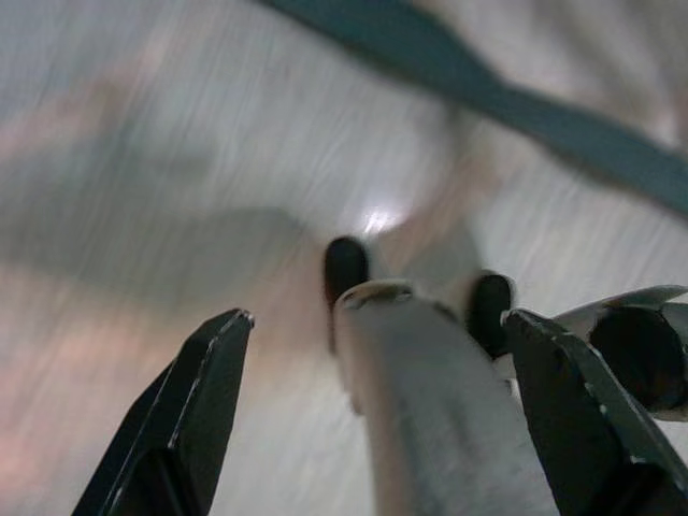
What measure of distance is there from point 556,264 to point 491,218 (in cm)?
13.4

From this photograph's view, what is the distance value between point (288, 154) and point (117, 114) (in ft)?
0.778

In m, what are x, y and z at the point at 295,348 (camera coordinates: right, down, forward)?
(-0.079, 0.134, 0.651)

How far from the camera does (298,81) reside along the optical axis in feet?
2.029

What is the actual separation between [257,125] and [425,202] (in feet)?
0.881

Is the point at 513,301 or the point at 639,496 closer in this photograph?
the point at 639,496

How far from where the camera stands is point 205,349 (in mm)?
85

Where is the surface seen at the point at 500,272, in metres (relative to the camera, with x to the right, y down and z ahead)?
(0.239, 0.023, 0.688)

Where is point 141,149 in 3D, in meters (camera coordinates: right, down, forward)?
(-0.285, -0.149, 0.601)

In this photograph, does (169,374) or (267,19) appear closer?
(169,374)

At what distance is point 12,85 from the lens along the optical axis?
0.578m

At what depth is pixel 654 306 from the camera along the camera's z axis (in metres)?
0.339

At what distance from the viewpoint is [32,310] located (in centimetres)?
59.9

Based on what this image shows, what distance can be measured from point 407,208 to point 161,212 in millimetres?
352

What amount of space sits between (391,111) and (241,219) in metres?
0.269

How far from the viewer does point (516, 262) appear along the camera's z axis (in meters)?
0.692

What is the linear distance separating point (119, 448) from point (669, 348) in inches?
14.25

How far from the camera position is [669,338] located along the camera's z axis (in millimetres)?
313

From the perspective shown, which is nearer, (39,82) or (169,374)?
(169,374)

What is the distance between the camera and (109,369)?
61.8cm

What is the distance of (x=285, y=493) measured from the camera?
0.670 metres
